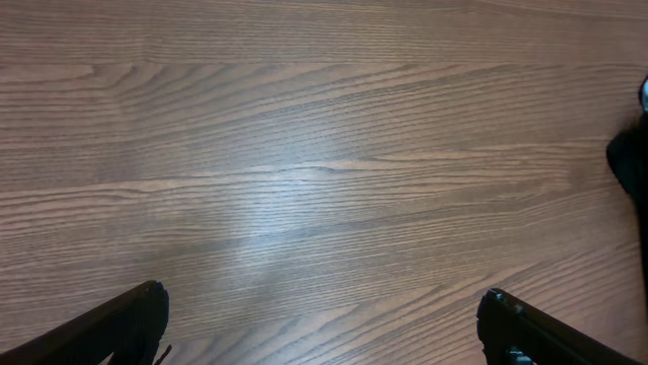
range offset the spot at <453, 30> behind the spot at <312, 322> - 5 inches.
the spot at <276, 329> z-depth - 13 inches.
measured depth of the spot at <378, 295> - 15 inches.
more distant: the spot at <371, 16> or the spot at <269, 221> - The spot at <371, 16>.
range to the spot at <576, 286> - 18 inches.
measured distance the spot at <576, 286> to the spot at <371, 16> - 18 inches.
